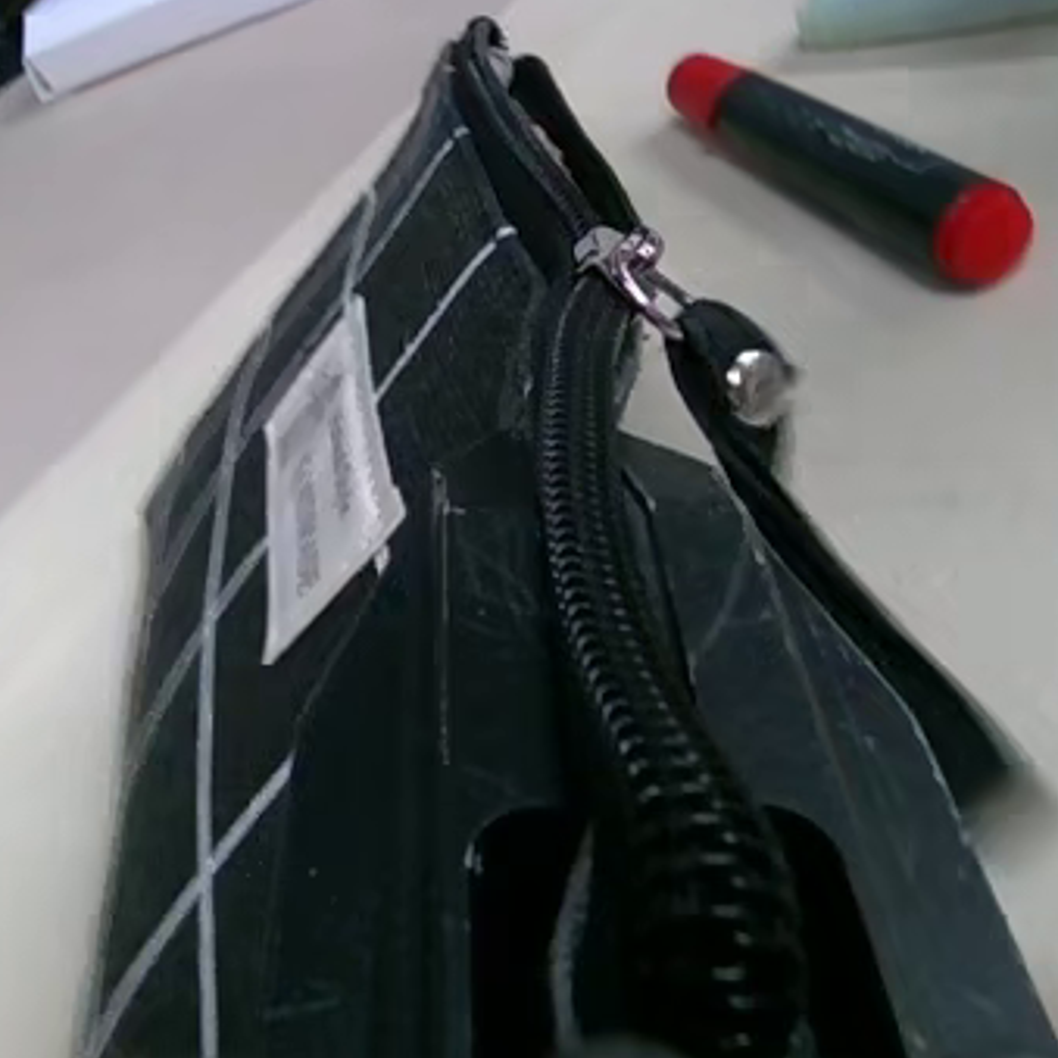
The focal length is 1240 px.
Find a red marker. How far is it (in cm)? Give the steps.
Pixel: (947, 220)
Endpoints: (826, 210), (866, 122)
Size in the image = sqrt((866 - 826)**2 + (210 - 122)**2) = 97 px
Actual size ~ 1.8 cm
Depth = focal length * actual size / size in the image = 1240 * 1.8 / 97 = 23.0 cm
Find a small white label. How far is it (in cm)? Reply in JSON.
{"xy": [329, 491], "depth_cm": 15.0}
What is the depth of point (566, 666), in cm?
6.8
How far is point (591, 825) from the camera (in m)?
0.063
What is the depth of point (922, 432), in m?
0.193
